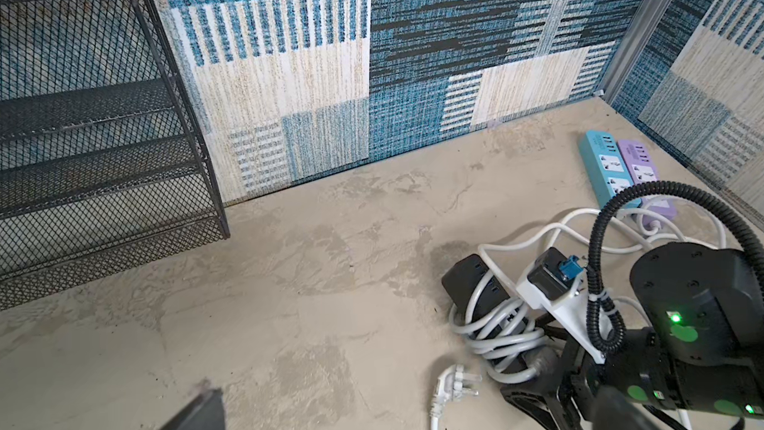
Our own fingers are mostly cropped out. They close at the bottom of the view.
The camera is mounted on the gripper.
The distance separating the white plug at pixel <455, 381> from the fingertips is 0.333 m.
Ignoring sideways offset, the black power strip at pixel <464, 276> is ahead of the fingertips along the gripper's pointing direction by 0.271 m.
The off-center distance of the black power strip at pixel <464, 276> from the gripper centerline is 0.059 m right.
